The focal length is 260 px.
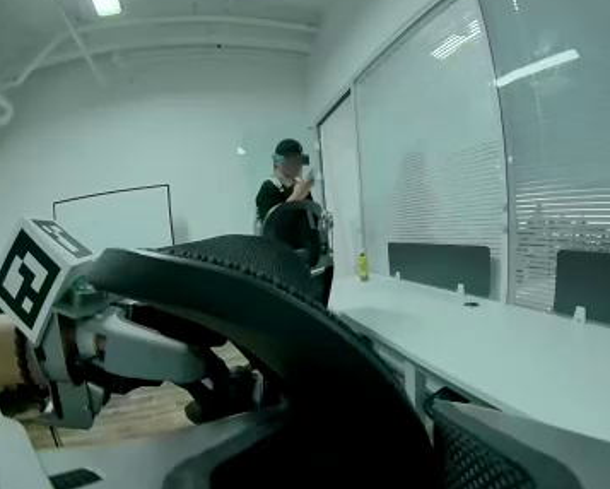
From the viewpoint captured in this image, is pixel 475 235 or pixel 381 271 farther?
pixel 381 271

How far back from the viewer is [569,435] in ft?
0.12

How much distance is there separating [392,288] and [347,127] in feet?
5.09

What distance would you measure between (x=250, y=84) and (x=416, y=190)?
8.283 feet

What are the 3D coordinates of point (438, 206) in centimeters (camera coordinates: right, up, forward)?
(69.8, 22.2, 125.1)

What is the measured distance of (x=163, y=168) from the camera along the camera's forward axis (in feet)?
8.90

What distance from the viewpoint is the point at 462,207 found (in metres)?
1.09

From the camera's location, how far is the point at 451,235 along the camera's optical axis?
116.9cm

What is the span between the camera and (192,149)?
2.78 metres

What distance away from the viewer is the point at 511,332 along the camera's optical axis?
24.10 inches

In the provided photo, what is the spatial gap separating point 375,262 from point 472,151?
1120 mm

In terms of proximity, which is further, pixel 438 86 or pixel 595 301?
pixel 438 86

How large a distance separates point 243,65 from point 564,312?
3.68 meters

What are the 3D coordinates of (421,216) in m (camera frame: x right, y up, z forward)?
(0.663, 0.177, 1.392)

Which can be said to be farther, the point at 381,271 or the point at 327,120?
the point at 327,120

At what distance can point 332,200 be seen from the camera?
8.916 feet

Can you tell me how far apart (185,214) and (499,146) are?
9.271 feet

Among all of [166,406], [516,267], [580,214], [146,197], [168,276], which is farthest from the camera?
[146,197]

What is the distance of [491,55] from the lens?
2.718 ft

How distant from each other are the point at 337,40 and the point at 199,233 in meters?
2.38

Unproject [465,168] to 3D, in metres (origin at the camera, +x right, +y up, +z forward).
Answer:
(0.737, 0.385, 1.053)

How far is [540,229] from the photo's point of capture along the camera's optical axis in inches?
28.13

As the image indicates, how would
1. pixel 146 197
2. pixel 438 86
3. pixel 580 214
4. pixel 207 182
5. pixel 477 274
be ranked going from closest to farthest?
pixel 580 214 < pixel 477 274 < pixel 438 86 < pixel 146 197 < pixel 207 182
